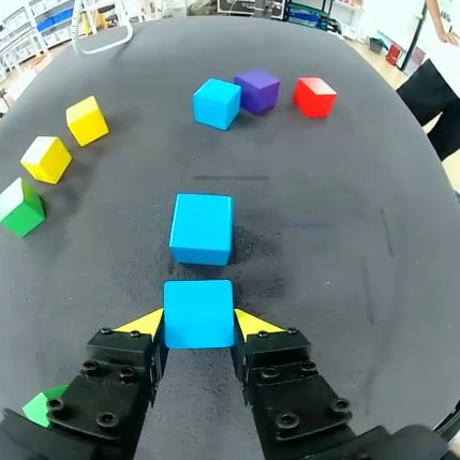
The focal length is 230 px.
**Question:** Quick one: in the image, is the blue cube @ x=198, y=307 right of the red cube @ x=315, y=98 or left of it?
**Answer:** left

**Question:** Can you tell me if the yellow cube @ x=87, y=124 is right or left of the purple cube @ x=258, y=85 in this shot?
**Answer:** left

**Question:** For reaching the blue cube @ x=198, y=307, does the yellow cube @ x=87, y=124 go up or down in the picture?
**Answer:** down

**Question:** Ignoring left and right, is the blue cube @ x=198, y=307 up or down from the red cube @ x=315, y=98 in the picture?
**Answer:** down

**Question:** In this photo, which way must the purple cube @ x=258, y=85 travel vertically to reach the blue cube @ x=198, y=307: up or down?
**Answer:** down

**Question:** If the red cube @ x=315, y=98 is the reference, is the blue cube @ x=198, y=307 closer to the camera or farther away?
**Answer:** closer

